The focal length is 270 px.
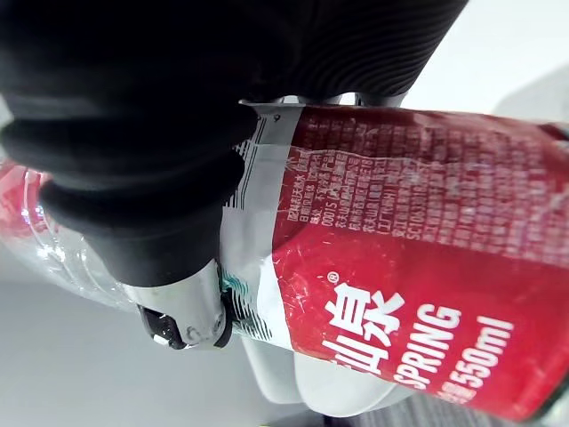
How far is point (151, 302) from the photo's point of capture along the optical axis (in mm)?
66

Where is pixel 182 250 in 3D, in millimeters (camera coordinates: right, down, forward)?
(-21, 6, 58)

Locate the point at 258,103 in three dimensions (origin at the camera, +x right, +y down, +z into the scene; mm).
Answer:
(-6, -33, 73)

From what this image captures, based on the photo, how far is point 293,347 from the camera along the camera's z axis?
76 millimetres

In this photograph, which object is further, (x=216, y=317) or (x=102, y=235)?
(x=216, y=317)

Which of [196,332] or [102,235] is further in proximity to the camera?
[196,332]

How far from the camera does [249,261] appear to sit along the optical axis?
0.230 feet

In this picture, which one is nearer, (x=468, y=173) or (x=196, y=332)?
(x=468, y=173)

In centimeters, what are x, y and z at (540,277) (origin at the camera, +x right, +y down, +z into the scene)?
(4.9, 1.0, 5.0)

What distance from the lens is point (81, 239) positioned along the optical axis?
8.8 centimetres

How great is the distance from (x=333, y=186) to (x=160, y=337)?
6.2 centimetres

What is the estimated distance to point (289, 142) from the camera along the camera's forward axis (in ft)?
0.221

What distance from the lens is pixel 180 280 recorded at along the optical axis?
63mm

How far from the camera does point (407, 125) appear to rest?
61 mm

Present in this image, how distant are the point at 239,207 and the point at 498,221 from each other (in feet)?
0.180

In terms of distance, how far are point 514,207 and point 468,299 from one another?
0.064 ft

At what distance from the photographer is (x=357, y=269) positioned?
0.059 meters

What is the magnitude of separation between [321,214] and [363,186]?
11mm

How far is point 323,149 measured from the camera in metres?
0.063
